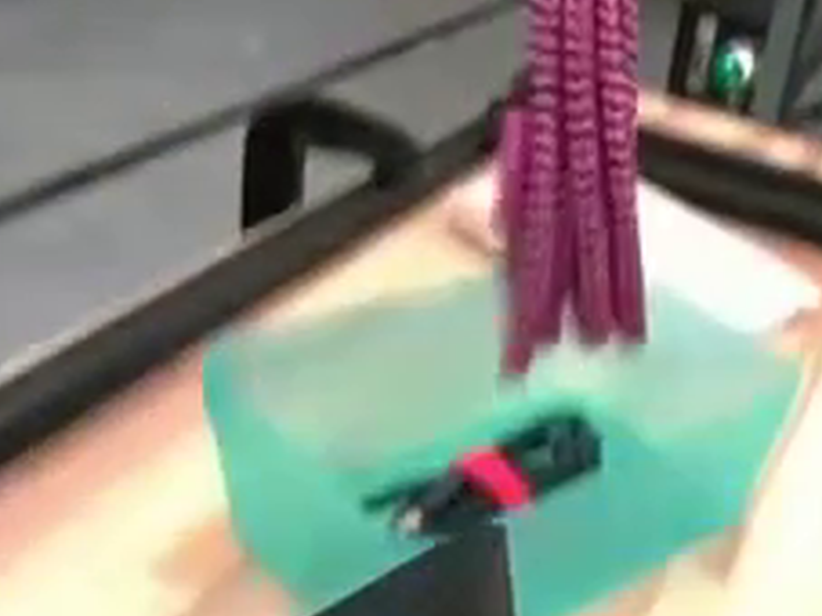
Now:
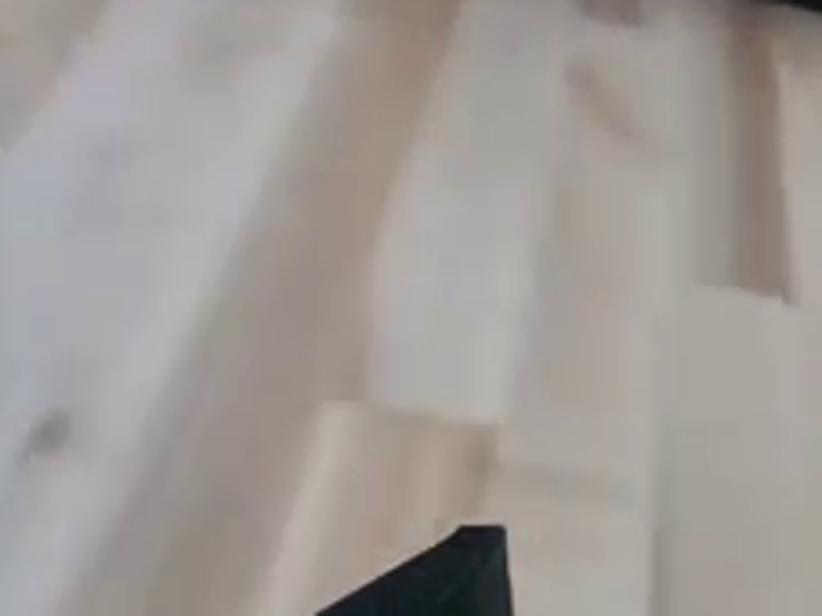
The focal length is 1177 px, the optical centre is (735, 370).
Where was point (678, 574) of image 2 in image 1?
out of view
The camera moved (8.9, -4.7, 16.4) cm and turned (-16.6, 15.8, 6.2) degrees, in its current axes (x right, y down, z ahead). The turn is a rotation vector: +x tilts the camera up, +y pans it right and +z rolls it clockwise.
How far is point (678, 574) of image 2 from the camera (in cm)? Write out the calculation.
In image 1: out of view, so can't triangulate
Estimated depth ≈ 29.7 cm
